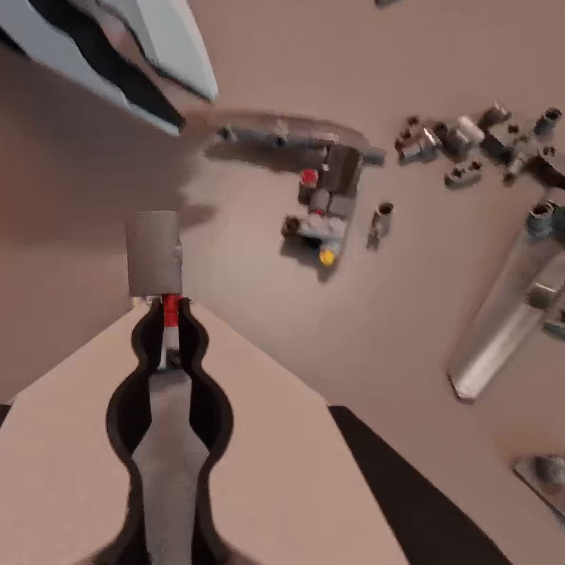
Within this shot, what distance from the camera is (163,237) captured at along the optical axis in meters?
0.147

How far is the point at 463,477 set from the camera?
0.188 metres

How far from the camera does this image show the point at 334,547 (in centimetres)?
6.9

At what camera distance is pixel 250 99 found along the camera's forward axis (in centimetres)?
26.1

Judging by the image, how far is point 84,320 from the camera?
0.206 m

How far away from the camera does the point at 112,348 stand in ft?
0.338
